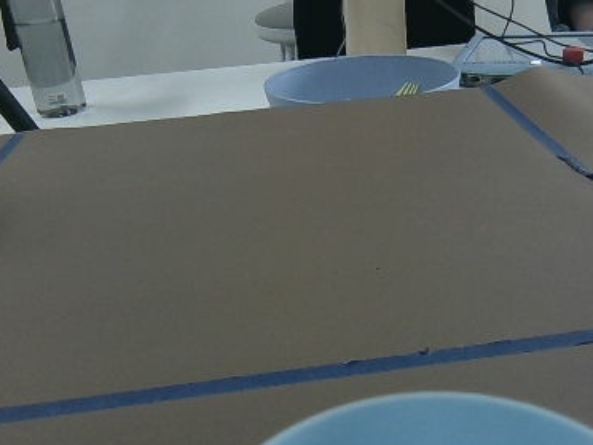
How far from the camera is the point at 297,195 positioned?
472mm

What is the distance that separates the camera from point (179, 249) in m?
0.416

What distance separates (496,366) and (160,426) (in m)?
0.131

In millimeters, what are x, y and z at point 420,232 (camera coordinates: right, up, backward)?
(68, -5, -404)

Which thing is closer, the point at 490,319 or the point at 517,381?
the point at 517,381

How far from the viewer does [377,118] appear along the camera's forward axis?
0.601 meters

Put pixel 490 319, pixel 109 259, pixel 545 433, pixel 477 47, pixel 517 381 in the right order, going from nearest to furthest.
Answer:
1. pixel 545 433
2. pixel 517 381
3. pixel 490 319
4. pixel 109 259
5. pixel 477 47

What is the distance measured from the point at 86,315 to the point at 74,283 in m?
0.038

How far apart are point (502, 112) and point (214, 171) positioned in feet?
0.770

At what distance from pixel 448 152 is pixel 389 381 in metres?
0.266

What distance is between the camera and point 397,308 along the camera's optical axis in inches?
13.11

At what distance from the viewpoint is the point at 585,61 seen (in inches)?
38.87

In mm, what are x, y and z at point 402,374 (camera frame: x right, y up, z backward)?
(42, -60, -287)

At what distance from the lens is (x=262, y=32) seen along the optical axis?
1.944 m

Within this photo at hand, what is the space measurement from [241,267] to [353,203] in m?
0.094

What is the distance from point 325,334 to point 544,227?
14.8 centimetres

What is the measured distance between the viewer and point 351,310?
0.336m

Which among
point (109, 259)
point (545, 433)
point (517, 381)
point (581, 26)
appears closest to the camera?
point (545, 433)

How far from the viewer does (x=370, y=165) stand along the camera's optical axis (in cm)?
50.7

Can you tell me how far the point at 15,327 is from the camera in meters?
0.356

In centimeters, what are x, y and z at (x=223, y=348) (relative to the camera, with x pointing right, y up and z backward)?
(-3.1, -5.4, -32.0)

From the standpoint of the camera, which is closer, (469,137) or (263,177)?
(263,177)

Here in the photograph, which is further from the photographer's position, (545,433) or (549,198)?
(549,198)
